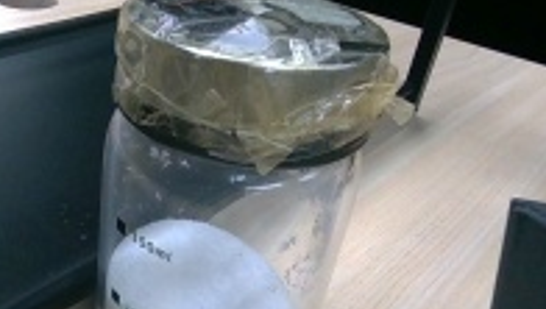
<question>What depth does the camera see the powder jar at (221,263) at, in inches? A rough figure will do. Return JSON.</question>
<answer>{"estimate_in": 5}</answer>
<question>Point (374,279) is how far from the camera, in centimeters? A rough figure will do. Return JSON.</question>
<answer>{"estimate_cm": 24}</answer>
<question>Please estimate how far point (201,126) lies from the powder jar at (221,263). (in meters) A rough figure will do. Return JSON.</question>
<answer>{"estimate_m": 0.03}</answer>
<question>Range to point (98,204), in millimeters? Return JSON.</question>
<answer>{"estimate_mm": 237}</answer>
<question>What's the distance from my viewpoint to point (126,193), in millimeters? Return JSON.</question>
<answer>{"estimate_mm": 132}</answer>
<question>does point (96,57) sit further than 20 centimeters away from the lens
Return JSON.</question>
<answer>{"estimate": true}</answer>
